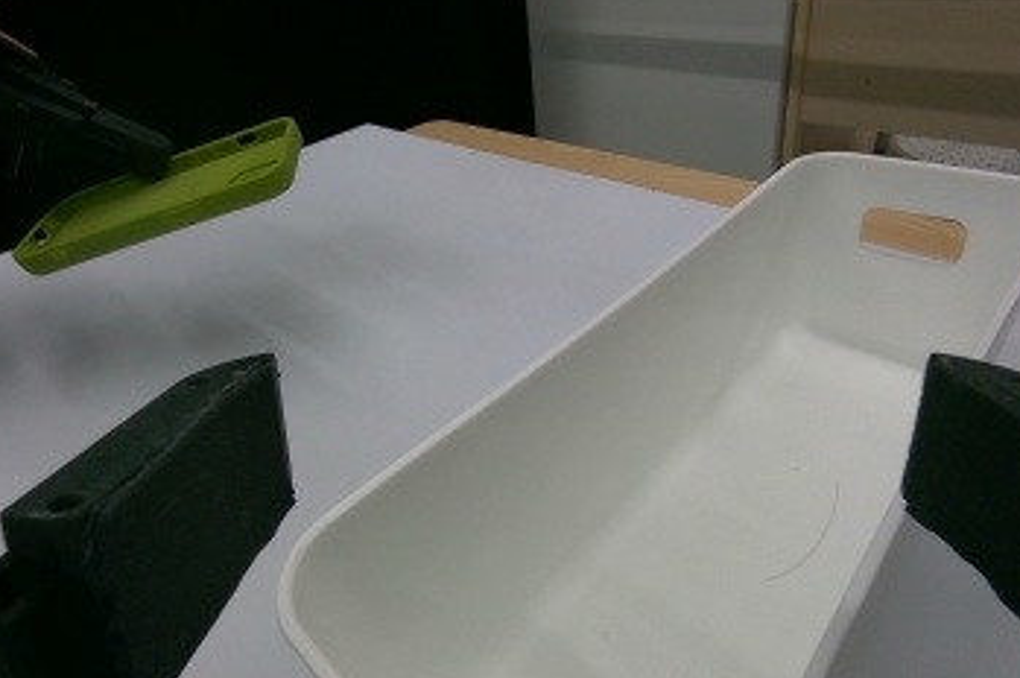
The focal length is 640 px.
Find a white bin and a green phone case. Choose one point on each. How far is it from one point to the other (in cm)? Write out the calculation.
White bin: pixel (629, 533), depth ≈ 23.8 cm
Green phone case: pixel (229, 173), depth ≈ 33.6 cm
Gap across the image ≈ 25.4 cm
Depth gap = 33.6 - 23.8 = 9.8 cm
Distance = sqrt(gap across the image^2 + depth gap^2) = sqrt(25.4^2 + 9.8^2) = 27.2 cm
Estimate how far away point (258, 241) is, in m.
0.506
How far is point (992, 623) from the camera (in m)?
0.199
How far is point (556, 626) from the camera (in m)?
0.211
